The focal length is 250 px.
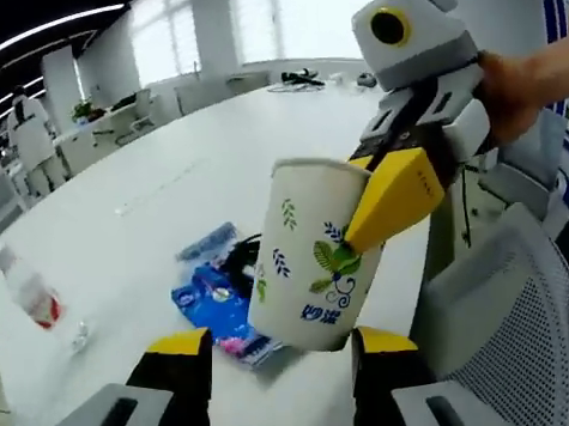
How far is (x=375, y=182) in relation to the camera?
0.321ft

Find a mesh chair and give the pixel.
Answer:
[525, 329]

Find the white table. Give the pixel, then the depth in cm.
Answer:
(140, 221), 45.6 cm

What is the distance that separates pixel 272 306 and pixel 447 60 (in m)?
0.168

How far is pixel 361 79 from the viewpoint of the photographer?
5.052ft

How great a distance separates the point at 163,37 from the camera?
9.691 feet

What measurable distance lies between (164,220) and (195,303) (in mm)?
236

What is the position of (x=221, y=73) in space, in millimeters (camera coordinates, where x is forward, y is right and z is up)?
(2892, -823, 1830)

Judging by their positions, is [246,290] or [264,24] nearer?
[246,290]

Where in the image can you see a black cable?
(241, 257)

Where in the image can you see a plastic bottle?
(32,293)

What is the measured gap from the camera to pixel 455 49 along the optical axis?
3.87 inches

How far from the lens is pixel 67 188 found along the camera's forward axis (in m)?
0.692

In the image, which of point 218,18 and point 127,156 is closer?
point 127,156

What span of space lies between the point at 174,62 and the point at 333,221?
13.817ft

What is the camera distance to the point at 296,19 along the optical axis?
6.813 ft

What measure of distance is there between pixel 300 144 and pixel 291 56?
224.9 cm

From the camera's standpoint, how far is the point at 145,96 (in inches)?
106.13

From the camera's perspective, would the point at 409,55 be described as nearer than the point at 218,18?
Yes

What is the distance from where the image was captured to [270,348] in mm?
216

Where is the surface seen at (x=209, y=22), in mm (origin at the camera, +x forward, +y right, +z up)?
(2476, -957, 2465)
